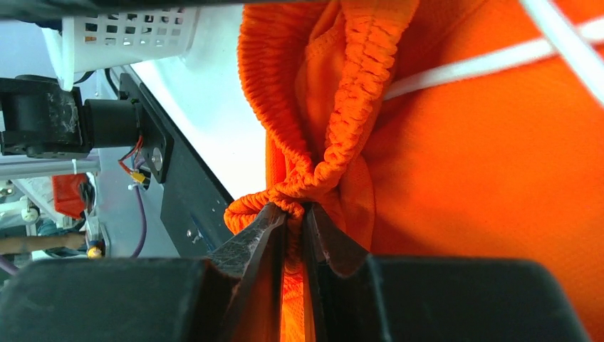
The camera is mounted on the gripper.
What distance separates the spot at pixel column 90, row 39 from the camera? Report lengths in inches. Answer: 8.6 in.
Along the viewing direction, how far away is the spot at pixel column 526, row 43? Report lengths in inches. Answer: 4.0 in.
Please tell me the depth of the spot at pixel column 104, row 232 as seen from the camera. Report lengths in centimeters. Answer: 72.1 cm.
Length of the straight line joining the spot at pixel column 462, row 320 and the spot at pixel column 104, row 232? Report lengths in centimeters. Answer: 85.0 cm.
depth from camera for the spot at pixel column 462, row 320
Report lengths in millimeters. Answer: 30 mm.
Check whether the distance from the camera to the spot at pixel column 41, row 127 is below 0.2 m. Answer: No.
